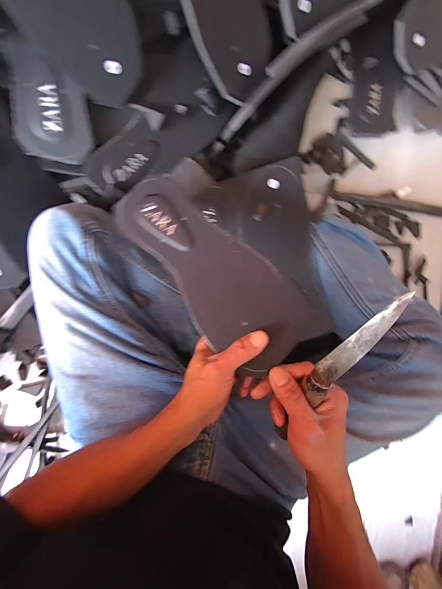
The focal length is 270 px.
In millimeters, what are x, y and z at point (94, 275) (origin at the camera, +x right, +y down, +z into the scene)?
(-152, -23, 324)

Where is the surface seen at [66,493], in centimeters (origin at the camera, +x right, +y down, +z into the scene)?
(-15.3, 19.8, 26.7)

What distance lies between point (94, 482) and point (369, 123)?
628 mm

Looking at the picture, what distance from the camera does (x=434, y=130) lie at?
0.477m

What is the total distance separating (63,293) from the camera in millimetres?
318

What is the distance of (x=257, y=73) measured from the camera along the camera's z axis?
1.164 ft

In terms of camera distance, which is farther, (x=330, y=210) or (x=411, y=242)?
(x=411, y=242)

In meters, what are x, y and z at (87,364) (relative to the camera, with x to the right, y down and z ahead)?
(-0.170, 0.089, 0.343)

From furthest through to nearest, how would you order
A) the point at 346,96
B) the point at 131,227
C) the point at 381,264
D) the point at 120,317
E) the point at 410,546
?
the point at 410,546 → the point at 346,96 → the point at 381,264 → the point at 120,317 → the point at 131,227

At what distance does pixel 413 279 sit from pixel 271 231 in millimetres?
319

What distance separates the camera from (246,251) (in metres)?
0.287

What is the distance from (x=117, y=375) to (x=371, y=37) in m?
0.671

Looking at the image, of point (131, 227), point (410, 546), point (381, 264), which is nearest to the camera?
point (131, 227)

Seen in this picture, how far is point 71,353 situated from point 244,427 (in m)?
0.247

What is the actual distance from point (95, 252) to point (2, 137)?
16.2cm

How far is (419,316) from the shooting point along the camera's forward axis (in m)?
0.358

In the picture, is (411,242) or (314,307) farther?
(411,242)

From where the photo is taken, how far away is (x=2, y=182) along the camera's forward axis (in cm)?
32.6

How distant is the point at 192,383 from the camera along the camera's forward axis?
267 millimetres

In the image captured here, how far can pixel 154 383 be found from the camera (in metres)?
0.359

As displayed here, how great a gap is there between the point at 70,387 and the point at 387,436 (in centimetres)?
42.4

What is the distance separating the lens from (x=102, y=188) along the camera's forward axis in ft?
1.164
